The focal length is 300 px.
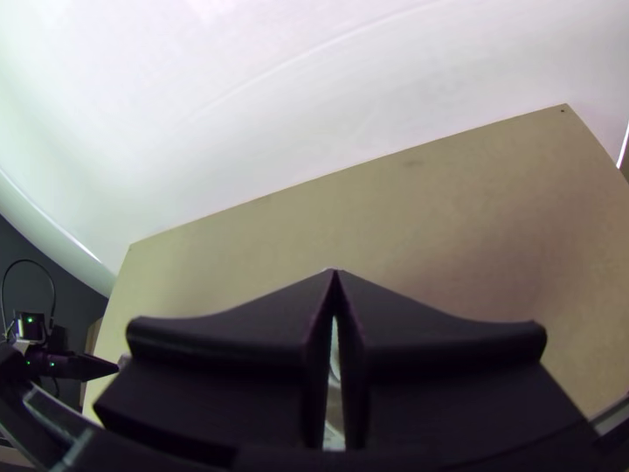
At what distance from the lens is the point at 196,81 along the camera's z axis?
43.8 centimetres

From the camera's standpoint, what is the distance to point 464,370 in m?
0.039

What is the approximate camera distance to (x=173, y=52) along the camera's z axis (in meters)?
0.391

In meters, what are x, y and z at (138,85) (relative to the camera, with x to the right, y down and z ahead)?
(-0.339, -0.269, 0.441)

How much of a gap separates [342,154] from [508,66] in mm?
341

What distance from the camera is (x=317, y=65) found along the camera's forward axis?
1.334 feet

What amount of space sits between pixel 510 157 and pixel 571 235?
158mm

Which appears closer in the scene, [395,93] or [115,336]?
[395,93]

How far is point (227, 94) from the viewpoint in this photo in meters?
0.458

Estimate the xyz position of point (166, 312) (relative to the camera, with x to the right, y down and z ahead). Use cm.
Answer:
(-31.6, 17.0, 57.4)

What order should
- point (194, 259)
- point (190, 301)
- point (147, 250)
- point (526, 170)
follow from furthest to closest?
point (147, 250), point (194, 259), point (190, 301), point (526, 170)

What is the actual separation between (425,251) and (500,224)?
0.341ft

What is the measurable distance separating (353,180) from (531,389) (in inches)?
19.35

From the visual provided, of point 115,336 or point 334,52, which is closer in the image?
point 334,52

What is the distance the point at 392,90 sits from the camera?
1.396 ft

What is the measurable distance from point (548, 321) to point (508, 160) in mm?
243

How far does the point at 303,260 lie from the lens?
0.467 metres

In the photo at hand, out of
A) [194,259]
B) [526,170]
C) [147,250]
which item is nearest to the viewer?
[526,170]

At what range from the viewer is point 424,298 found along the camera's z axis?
0.335 metres

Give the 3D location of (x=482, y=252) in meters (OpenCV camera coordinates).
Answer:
(0.202, 0.024, 0.323)

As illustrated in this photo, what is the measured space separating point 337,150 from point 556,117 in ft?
1.314

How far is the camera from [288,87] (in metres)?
0.441

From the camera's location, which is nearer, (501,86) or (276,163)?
(501,86)
